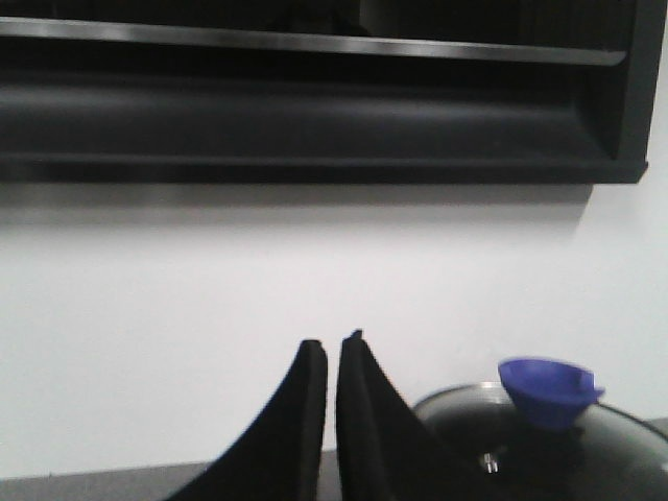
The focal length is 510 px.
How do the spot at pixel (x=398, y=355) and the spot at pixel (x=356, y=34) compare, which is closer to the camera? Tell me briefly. The spot at pixel (x=356, y=34) is nearer the lens.
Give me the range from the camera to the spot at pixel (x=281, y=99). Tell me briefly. 47.3 cm, roughly.
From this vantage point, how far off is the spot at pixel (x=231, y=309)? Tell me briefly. 52.7 cm.
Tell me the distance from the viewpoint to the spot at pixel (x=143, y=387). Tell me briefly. Maybe 52.3 cm.
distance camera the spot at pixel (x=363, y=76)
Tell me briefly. Around 49.2 cm.
